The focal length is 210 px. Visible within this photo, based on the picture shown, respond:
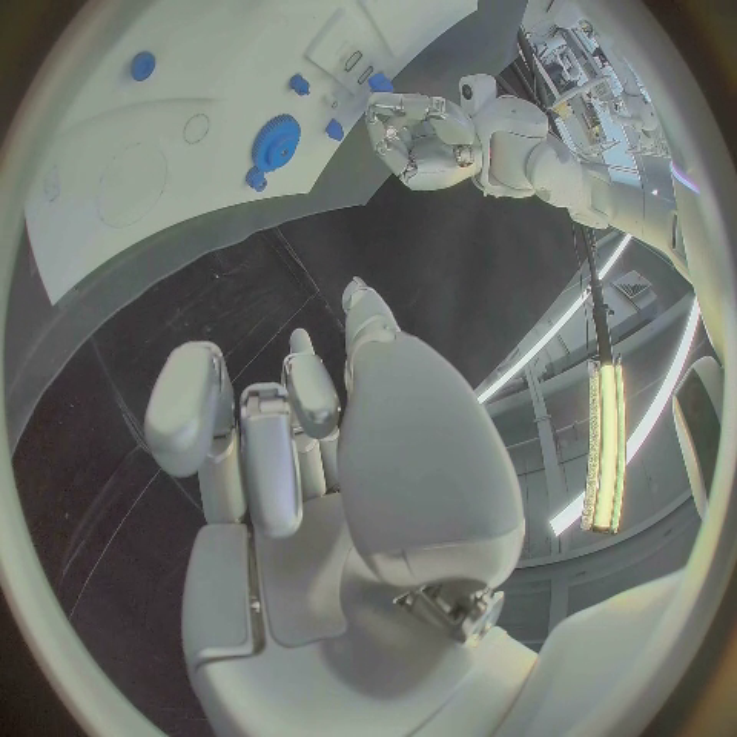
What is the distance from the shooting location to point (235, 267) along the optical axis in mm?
688

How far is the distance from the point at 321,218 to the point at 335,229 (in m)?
0.071

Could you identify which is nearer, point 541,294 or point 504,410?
point 541,294

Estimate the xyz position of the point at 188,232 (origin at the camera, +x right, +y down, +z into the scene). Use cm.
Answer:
(-20.1, -12.5, 16.9)

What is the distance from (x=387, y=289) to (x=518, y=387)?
2.584m

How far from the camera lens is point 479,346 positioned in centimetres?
109.1

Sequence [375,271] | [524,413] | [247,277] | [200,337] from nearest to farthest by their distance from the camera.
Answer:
[200,337], [247,277], [375,271], [524,413]

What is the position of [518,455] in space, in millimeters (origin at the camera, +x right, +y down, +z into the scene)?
(2086, 932, 2207)

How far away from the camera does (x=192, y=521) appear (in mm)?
441

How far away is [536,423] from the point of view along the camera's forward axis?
1860mm

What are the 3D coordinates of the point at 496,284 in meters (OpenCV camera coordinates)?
(0.714, -0.353, 0.928)

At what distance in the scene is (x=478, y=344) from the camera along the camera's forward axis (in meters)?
1.085

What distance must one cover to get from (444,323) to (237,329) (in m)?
0.964

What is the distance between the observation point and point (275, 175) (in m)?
0.225

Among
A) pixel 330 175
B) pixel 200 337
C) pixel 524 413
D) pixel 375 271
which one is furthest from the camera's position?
pixel 524 413

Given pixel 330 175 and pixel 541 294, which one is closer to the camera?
pixel 330 175

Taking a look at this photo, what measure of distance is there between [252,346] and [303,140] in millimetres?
646

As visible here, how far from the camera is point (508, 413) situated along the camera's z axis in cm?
243.2

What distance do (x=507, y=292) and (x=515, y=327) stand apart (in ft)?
0.683

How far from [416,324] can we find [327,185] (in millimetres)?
763

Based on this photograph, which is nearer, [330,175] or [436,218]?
[330,175]

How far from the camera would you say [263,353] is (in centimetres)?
74.6

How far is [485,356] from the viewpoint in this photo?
3.674 ft
